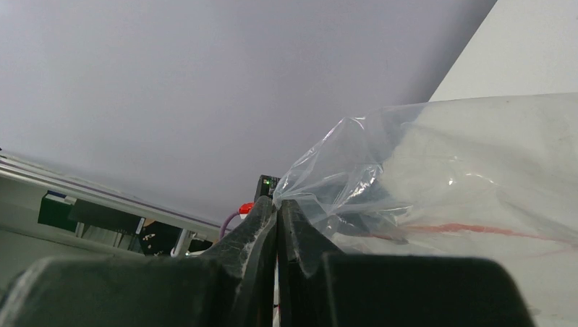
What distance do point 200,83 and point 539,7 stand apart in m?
0.67

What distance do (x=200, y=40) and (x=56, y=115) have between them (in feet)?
1.31

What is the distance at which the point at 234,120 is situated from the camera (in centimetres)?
77.3

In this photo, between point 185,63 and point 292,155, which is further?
point 292,155

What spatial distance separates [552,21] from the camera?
0.51 m

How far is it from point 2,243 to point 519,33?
4.32m

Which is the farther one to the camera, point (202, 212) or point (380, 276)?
point (202, 212)

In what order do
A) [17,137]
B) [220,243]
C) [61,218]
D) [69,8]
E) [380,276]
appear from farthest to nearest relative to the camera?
[61,218], [17,137], [69,8], [220,243], [380,276]

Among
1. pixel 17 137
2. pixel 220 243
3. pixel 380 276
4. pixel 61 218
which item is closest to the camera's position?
pixel 380 276

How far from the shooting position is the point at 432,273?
1.33 inches

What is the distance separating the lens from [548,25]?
517 millimetres

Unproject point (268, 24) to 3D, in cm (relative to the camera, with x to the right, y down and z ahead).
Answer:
(-4.5, -30.0, 66.8)

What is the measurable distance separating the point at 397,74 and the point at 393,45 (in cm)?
6.7

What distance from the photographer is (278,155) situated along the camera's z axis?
2.727 feet

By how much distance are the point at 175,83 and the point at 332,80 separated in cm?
36.7

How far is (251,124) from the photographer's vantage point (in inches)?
30.73

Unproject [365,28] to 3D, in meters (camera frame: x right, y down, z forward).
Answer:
(0.169, -0.299, 0.690)

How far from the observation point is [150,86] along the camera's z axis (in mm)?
715

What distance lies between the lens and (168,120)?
75.9 centimetres

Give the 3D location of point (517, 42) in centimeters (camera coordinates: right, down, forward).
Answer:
(41.0, -21.7, 56.0)

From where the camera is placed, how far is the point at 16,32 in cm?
63.8

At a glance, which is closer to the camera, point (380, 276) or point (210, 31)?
point (380, 276)

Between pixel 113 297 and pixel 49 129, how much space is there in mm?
921
